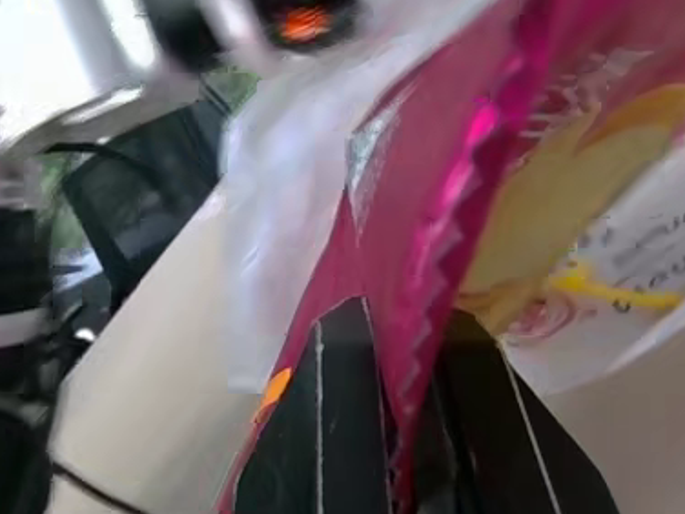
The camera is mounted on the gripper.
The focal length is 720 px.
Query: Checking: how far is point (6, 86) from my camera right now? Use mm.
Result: 249 mm
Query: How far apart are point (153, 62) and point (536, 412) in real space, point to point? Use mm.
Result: 210 mm
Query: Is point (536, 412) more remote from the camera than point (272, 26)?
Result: No
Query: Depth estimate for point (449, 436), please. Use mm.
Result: 67 mm
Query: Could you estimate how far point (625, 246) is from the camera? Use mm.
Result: 262 mm
